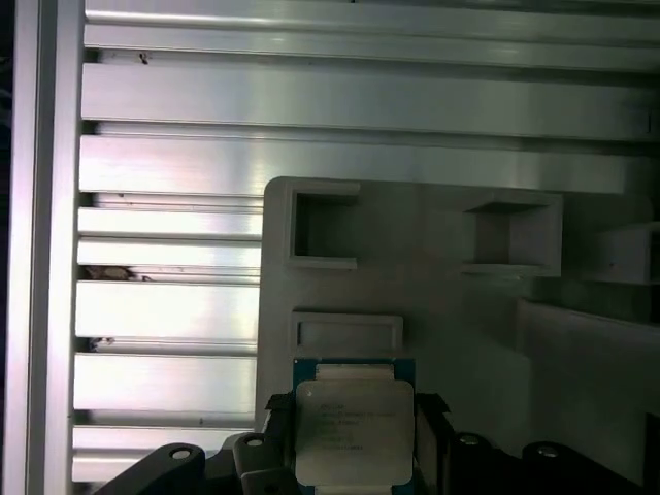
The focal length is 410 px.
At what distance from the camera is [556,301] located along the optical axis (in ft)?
0.733

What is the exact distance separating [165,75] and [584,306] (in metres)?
0.264

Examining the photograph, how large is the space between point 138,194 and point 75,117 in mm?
54

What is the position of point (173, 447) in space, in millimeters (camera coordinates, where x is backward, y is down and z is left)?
(-102, 49, 39)

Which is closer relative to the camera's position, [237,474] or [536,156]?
[237,474]

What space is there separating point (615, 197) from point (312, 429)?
8.13 inches

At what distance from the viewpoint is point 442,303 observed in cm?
22.1

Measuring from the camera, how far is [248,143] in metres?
0.224

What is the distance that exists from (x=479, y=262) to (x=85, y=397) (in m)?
0.228

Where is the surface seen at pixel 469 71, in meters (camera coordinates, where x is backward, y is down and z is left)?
(-0.229, -0.102, -0.079)

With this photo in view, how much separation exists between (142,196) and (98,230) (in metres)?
0.030

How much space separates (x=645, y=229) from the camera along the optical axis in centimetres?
18.6

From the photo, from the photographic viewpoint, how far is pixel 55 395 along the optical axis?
0.724 ft

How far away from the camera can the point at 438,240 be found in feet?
0.725

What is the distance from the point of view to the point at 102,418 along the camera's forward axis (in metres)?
0.225

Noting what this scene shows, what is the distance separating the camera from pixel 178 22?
223 mm

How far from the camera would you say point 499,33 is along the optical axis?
228 millimetres

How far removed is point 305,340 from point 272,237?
5.7 cm

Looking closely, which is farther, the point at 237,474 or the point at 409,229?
the point at 409,229

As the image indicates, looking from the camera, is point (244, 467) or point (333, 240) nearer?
point (244, 467)

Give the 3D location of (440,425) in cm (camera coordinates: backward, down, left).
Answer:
(-12.2, 5.2, -3.3)
